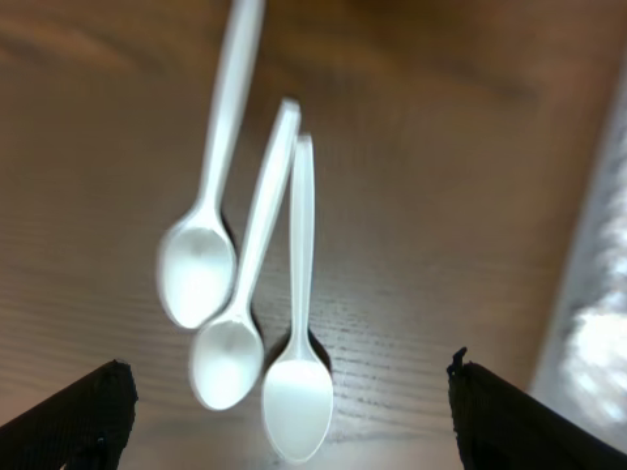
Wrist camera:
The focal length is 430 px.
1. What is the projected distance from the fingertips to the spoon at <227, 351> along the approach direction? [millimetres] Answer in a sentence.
The remaining forward travel before the fingers are even with the spoon at <227, 351> is 104 millimetres.
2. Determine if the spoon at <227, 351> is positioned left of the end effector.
Yes
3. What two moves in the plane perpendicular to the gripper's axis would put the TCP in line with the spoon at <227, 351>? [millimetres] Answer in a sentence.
The sideways and vertical offset from the gripper's axis to the spoon at <227, 351> is 31 millimetres left and 82 millimetres down.
